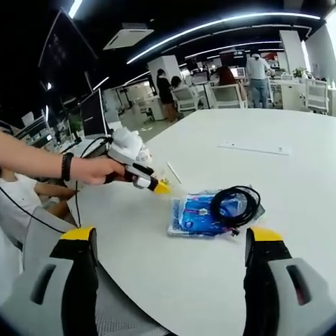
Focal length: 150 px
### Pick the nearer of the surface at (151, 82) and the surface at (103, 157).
The surface at (103, 157) is in front.

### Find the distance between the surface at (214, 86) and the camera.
Around 1868 mm.

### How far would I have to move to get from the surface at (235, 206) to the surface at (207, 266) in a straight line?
~133 mm

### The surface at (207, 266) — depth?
Around 219 mm.

